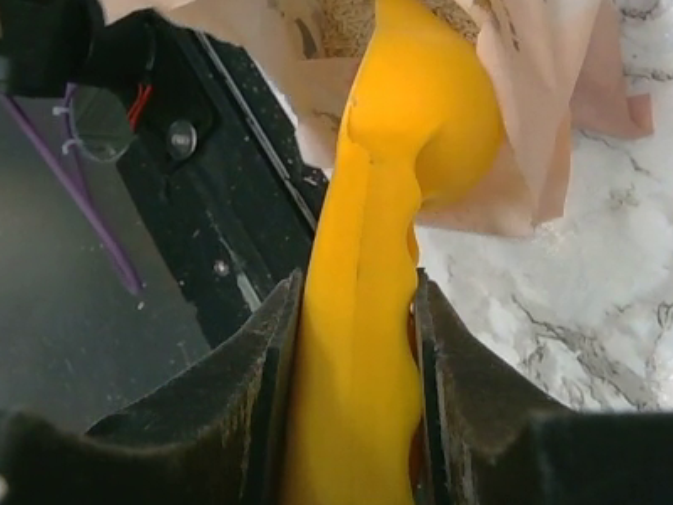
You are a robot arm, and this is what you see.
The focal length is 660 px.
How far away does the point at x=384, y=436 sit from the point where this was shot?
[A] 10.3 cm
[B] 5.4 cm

A

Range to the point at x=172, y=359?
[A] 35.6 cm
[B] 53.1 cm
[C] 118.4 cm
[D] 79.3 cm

B

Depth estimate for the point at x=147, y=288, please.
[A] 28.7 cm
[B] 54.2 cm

B

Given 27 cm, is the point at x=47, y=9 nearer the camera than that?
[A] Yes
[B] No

B

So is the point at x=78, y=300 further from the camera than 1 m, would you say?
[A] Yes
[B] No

B

